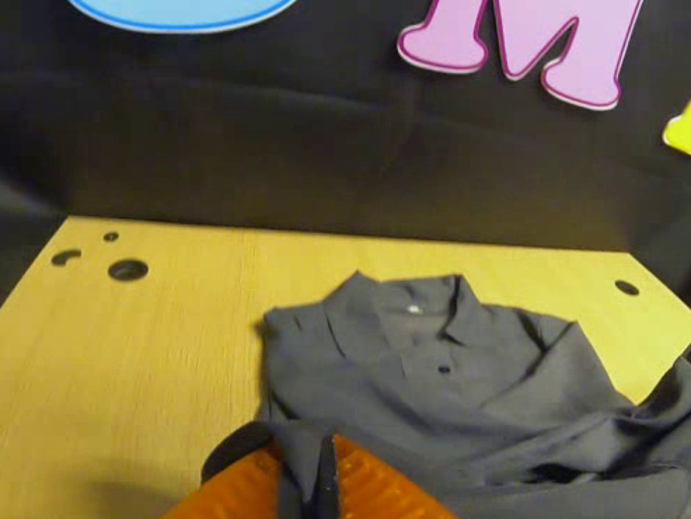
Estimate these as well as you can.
<question>Depth reading at the yellow wooden counter at 74,389 in cm?</question>
<answer>36.9 centimetres</answer>
<question>Between the spot at pixel 447,7 and the spot at pixel 189,234, which is nearer the lens?</question>
<answer>The spot at pixel 447,7</answer>
<question>I need to know if the spot at pixel 159,341 is closer than 90 centimetres to the camera. (Y/N)</question>
<answer>Y</answer>
<question>From this vantage point, how far off is the spot at pixel 6,20 in cm?</question>
<answer>33.9 centimetres</answer>
<question>Less than 5 centimetres between the lens and the spot at pixel 285,481? (Y/N)</question>
<answer>N</answer>
<question>what is distance between the spot at pixel 625,264 and the yellow wooden counter at 74,389
Use cm.</question>
<answer>96.8 centimetres</answer>
